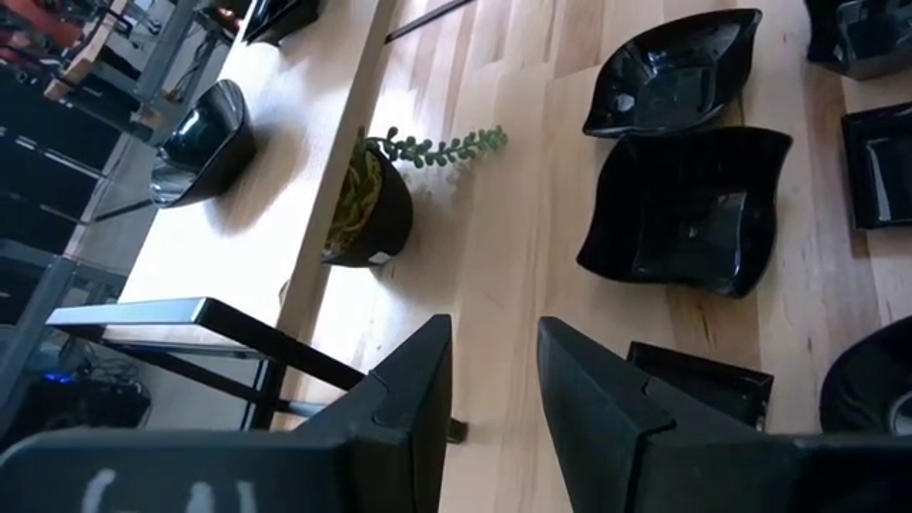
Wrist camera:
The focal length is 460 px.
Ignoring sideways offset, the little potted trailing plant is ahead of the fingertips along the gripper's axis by 24.5 cm.
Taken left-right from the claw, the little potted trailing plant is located 7.7 cm to the left.
